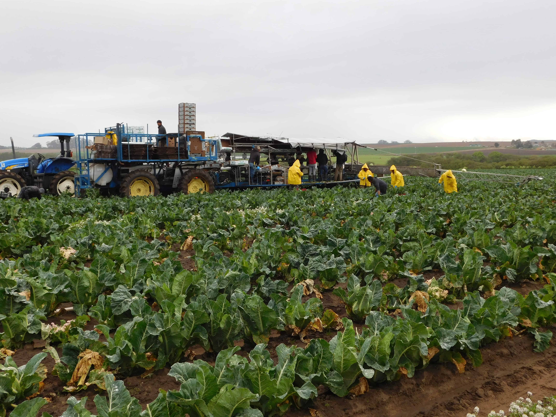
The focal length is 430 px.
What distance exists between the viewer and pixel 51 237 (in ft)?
22.6

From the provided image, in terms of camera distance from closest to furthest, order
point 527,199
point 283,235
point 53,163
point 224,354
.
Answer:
point 224,354 → point 283,235 → point 527,199 → point 53,163

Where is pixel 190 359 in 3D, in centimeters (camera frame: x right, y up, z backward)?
(-77, -134, -377)

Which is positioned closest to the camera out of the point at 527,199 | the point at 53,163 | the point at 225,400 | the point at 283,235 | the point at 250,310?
the point at 225,400

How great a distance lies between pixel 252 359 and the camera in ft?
10.0

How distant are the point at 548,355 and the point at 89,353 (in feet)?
13.6

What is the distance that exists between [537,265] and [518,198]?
9.23 meters

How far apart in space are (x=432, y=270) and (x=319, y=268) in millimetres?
2054

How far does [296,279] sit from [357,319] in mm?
1052

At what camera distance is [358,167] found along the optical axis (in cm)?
2119

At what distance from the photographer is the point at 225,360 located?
298 cm

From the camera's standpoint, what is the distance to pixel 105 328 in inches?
136

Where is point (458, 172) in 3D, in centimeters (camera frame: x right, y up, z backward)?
(1163, 230, -2739)

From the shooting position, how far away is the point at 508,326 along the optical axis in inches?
165

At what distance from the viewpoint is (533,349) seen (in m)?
4.11

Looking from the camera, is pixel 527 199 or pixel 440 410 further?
pixel 527 199

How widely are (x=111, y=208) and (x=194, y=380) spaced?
9.67 m

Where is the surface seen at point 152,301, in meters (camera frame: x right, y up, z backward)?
(-1.49, -1.11, -5.08)

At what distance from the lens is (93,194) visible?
14703 mm

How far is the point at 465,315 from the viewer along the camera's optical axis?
13.3 feet

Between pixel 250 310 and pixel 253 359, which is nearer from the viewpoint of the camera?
pixel 253 359

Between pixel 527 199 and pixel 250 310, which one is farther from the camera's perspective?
pixel 527 199

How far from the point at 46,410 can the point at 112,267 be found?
87.6 inches
